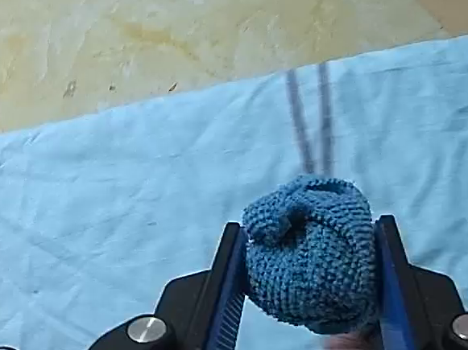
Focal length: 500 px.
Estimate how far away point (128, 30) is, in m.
1.288
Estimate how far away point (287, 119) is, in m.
0.210
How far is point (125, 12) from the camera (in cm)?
133.3
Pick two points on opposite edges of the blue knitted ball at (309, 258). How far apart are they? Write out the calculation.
Actual size ≈ 3.8 cm
Endpoints: (303, 176), (316, 332)
Size in the image = sqrt((316 - 303)^2 + (332 - 176)^2) = 157 px
